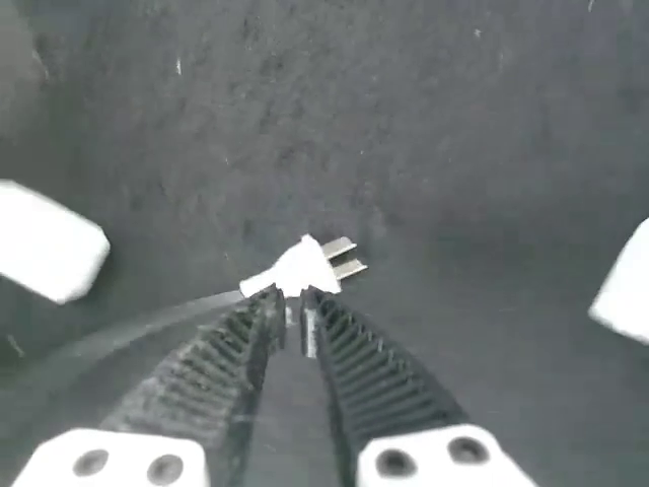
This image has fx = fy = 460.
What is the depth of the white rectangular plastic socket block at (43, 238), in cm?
18.6
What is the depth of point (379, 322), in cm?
20.9
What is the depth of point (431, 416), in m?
0.084
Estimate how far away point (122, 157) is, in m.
0.195
